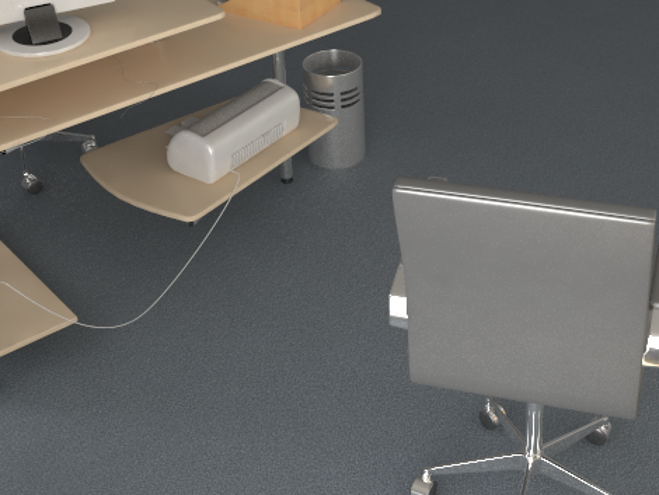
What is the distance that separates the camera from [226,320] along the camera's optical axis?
12.2 feet

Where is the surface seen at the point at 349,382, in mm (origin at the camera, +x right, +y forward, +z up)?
(58, 3459, -369)

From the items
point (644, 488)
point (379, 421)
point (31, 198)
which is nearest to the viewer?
point (644, 488)

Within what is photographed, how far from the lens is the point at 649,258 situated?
7.37 ft

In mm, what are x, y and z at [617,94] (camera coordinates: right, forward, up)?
(1124, 4767, 595)

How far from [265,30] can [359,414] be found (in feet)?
3.80

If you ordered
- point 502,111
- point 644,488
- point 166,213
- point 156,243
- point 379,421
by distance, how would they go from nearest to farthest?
point 644,488 → point 379,421 → point 166,213 → point 156,243 → point 502,111

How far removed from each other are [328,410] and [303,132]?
106 centimetres

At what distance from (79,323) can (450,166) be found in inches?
59.4

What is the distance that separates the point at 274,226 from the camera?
13.5 feet

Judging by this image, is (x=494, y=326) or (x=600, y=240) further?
(x=494, y=326)

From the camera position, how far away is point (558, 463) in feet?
9.84

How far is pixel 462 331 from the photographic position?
101 inches

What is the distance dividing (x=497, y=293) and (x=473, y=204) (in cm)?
26

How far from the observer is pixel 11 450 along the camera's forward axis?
331 cm

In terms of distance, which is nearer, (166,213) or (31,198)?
(166,213)

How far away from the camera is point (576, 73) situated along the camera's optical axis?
194 inches

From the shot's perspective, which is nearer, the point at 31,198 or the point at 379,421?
the point at 379,421

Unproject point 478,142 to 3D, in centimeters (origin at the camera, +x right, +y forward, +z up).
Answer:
(55, 451, 38)

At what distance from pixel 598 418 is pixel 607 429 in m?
0.04

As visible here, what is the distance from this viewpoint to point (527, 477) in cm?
297

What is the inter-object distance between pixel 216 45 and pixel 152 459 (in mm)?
1172

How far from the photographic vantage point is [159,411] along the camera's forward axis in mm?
3403
